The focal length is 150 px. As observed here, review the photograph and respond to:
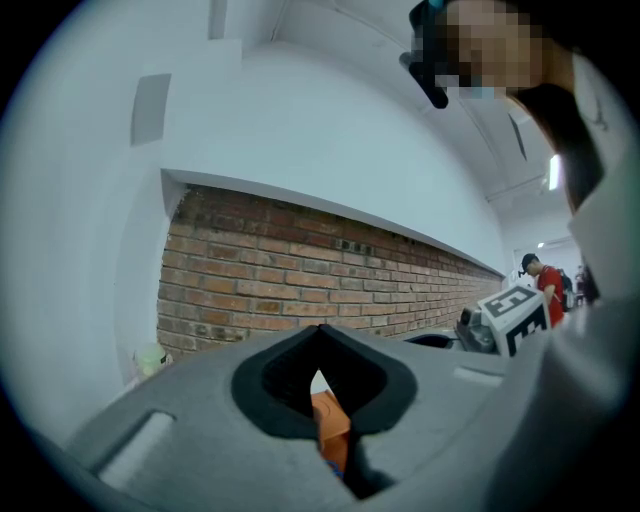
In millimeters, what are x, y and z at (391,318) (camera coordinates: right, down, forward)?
(389, 351, 736)

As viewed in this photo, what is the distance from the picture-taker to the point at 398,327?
29.47 inches

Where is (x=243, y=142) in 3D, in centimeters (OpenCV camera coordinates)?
(-26.4, -38.8, 42.3)

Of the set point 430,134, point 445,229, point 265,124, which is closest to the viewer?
point 265,124

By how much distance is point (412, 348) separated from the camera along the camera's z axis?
0.218 feet

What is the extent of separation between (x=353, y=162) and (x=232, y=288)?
2.310 ft

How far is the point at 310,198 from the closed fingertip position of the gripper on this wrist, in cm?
47.8

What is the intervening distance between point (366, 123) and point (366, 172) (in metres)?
0.409

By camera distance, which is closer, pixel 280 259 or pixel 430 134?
pixel 280 259

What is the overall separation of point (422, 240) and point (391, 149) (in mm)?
577

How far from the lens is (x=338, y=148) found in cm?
57.4

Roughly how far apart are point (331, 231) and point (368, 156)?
417mm

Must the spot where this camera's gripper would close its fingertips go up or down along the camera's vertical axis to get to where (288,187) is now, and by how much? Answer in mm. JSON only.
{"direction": "up", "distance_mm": 271}

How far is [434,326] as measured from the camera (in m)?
0.894

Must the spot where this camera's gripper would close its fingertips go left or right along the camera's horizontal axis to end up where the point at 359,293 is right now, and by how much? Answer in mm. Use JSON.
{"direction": "right", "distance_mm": 179}

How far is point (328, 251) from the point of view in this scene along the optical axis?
0.651 m

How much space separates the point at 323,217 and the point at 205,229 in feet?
1.587

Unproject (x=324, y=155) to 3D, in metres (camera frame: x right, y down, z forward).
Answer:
(0.020, -0.393, 0.540)

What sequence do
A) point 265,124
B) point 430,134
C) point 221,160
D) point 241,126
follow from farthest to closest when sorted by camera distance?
point 430,134 > point 265,124 > point 241,126 > point 221,160

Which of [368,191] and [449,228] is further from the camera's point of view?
[449,228]

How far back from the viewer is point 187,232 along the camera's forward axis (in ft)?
1.478

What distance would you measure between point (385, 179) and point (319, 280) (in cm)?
57.3

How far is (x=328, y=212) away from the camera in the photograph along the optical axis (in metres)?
0.680

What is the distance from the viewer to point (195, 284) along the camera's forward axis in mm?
440

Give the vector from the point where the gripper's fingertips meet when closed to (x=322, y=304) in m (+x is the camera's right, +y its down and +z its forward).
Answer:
(0.004, 0.157, 0.496)

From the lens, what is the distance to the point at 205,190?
49.1 cm
